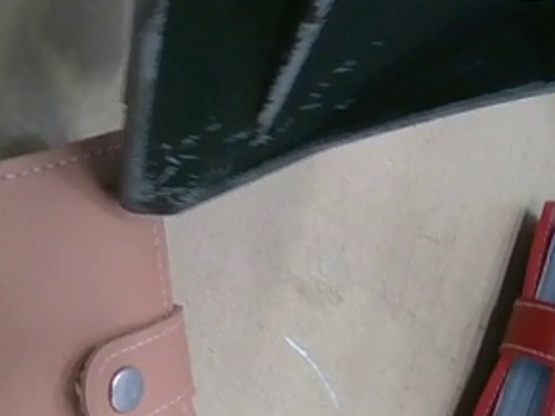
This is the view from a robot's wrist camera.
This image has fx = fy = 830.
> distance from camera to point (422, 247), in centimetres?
I'd estimate 29.5 cm.
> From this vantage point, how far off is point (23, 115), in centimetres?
Roughly 18.6 cm from the viewpoint.
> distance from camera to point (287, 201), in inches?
Around 9.8 in.
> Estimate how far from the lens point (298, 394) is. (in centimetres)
25.6 cm or so.
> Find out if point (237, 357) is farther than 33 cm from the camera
no
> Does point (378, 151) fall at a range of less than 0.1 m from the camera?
no
